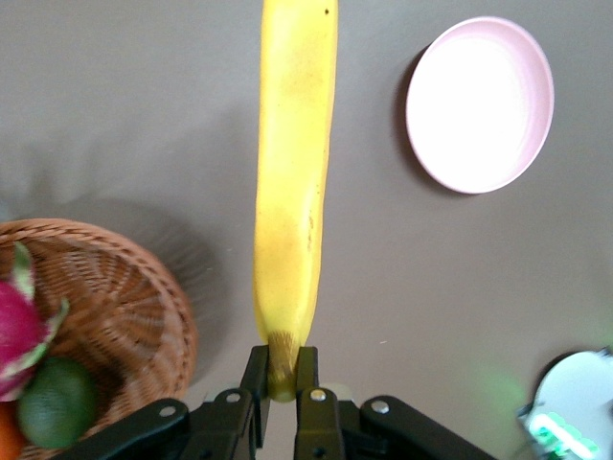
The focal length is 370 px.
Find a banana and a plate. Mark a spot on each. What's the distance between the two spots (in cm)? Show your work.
Banana: pixel (299, 28), depth ≈ 15.2 cm
Plate: pixel (480, 98), depth ≈ 44.8 cm
Gap across the image ≈ 22.7 cm
Depth gap = 44.8 - 15.2 = 29.6 cm
Straight-line distance = sqrt(gap across the image^2 + depth gap^2) = sqrt(22.7^2 + 29.6^2) = 37.3 cm
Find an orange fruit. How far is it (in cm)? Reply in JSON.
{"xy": [17, 440], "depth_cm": 34.3}
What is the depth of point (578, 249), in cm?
53.9
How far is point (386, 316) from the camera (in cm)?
48.5
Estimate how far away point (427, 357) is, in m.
0.514
